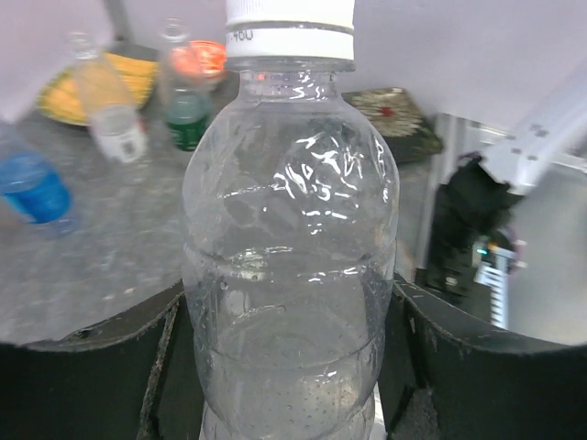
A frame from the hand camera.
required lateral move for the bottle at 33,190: Left
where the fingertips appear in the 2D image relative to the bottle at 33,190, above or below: Below
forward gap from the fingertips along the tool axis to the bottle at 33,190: 20.9 centimeters
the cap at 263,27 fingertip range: 9.5 centimeters
